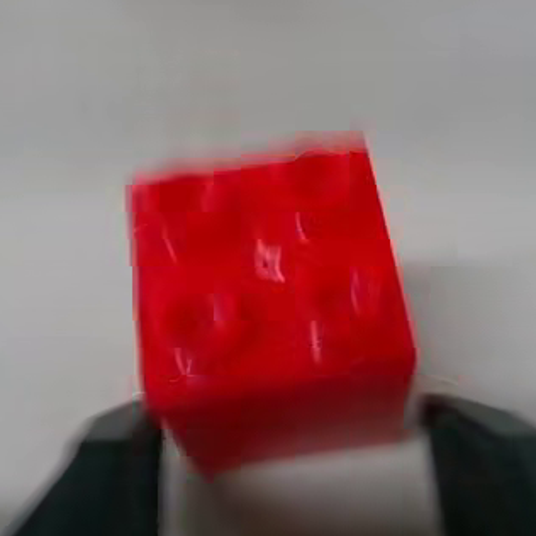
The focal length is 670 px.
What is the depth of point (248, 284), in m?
0.08
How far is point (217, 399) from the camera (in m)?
0.08
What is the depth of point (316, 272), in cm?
8.4
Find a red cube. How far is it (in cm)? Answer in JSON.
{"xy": [277, 343], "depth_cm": 8.2}
